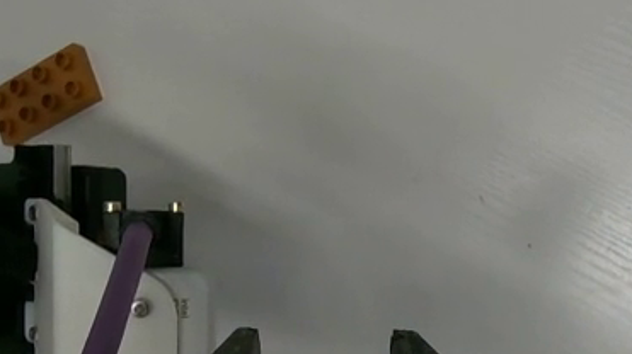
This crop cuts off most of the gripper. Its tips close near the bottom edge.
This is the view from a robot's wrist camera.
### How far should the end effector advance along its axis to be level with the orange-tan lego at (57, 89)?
8.5 inches.

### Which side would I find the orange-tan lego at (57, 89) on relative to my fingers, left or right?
Left.

